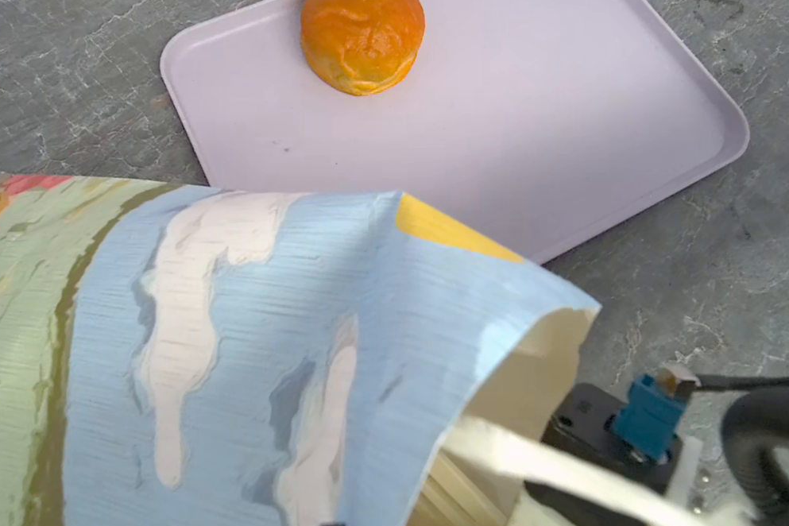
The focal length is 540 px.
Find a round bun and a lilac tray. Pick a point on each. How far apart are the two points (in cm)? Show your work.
Round bun: at (360, 17), depth: about 37.4 cm
Lilac tray: at (556, 114), depth: about 40.6 cm
Offset in the image plane: about 15.9 cm
Depth offset = 40.6 - 37.4 = 3.2 cm
Total distance = sqrt(offset in the image plane^2 + depth offset^2) = sqrt(15.9^2 + 3.2^2) = 16.2 cm
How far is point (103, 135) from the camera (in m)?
0.385
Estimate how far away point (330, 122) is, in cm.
39.4
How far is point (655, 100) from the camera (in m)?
0.415
